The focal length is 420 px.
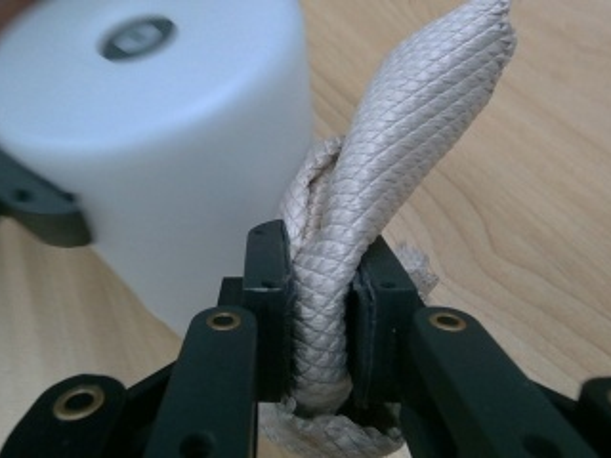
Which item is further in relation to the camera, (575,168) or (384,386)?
(575,168)

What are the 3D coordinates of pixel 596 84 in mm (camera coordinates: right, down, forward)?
(164, -82, 247)

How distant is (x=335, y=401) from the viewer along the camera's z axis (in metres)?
0.09

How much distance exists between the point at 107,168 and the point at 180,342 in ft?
0.38

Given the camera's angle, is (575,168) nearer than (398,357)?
No

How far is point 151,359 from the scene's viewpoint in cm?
17.5

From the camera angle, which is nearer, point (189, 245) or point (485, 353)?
point (485, 353)

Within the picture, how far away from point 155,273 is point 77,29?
69mm

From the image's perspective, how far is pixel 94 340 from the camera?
0.18 m

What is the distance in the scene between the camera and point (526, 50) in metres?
0.27

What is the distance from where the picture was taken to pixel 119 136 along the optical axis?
0.259 feet

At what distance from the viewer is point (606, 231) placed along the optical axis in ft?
0.64

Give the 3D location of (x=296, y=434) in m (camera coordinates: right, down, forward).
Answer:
(-0.002, 0.042, 0.084)

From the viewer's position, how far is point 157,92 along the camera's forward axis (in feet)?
0.28

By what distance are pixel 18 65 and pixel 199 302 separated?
82 millimetres

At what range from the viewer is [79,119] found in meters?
0.08

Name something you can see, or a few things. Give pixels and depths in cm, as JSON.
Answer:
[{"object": "cylinder", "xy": [157, 134], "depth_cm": 8.0}, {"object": "cloth", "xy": [403, 163], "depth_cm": 8.3}]

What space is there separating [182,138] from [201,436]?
5.6cm
